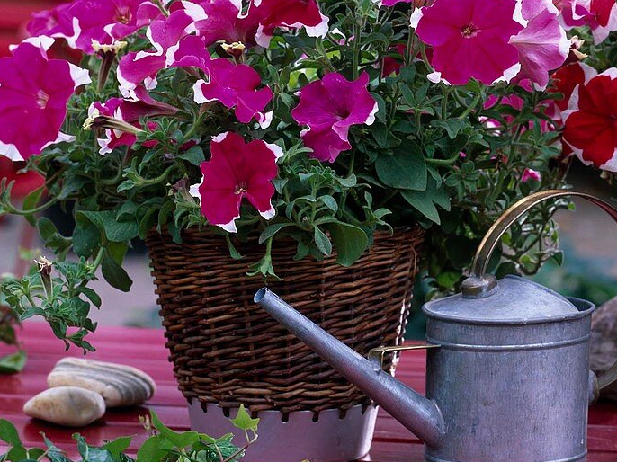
1. Could you estimate how far the watering can lid at (505, 304) is from the camera (centimetres)? No need to be exact. Write numbers in words.
one hundred forty-two centimetres
2. Can you tell how far the woven basket at (259, 343) is from the camera (centimetres)? No need to be exact. Write numbers in words.
one hundred forty-six centimetres
3. Verify: the flat pebble at (104, 380) has smaller depth from the camera than the metal watering can at (495, 374). (Y/N)
N
4. Check whether the distance from the camera to point (91, 228) is below 60 centimetres. (Y/N)
N
5. dist the watering can lid at (505, 304) to the metal watering can at (495, 374) (centimetres)? No need to be exact. Write numbers in words.
five centimetres
6. What's the depth of point (239, 315) in this frame (centimetres)? No need to be exact. Write numbers in words.
one hundred forty-five centimetres
7. Tell me how far into the scene point (439, 257) sits, measured from the camera. Answer in centimetres. No need to be exact. Write numbers in words.
one hundred fifty-seven centimetres
